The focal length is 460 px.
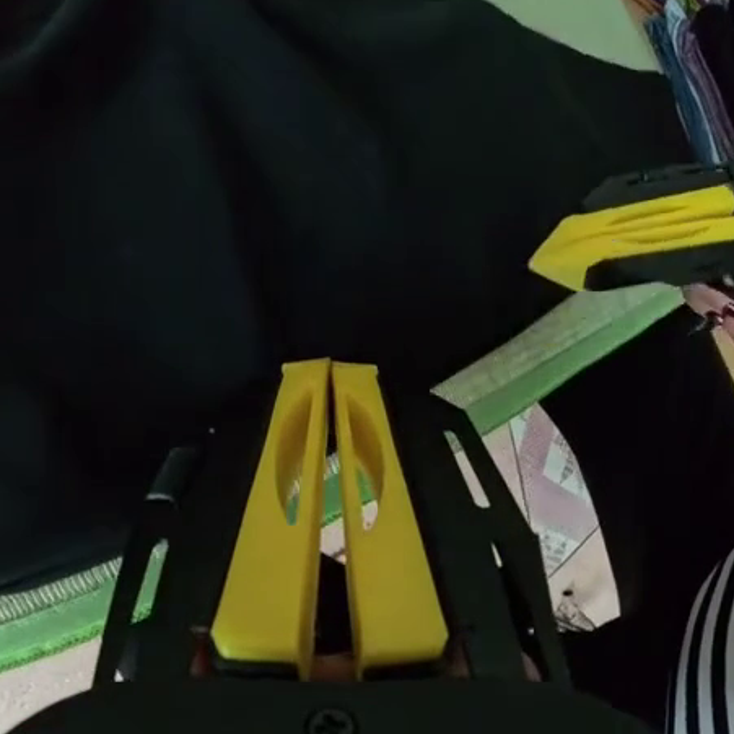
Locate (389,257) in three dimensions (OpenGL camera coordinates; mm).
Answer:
(14, 63, -262)

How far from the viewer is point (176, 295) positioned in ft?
0.64

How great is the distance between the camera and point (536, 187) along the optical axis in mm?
346

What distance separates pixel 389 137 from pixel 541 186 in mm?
150

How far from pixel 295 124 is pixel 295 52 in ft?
0.18

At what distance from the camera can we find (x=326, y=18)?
0.846 feet

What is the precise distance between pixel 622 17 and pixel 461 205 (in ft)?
2.33

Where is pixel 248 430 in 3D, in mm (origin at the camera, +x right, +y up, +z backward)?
(-25, -14, -96)

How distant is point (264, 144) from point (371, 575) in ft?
0.74

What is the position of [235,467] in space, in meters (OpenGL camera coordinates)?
(-0.026, -0.020, -0.086)

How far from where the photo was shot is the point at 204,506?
7.7cm

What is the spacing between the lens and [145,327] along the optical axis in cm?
18.8

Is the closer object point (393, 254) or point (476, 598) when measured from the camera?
point (476, 598)

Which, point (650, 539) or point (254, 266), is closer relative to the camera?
point (254, 266)

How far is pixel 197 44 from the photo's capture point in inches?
8.19

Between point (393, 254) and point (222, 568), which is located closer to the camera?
point (222, 568)

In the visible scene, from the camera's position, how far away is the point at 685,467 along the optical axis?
0.42 m

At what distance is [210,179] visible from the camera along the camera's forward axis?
208 mm

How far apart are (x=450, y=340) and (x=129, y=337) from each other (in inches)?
7.22

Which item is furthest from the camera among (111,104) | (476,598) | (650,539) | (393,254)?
(650,539)

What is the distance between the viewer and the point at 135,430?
0.18 metres

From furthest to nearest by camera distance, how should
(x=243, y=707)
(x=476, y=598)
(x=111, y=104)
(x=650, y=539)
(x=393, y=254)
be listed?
(x=650, y=539) > (x=393, y=254) > (x=111, y=104) > (x=476, y=598) > (x=243, y=707)

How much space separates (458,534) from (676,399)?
495 mm
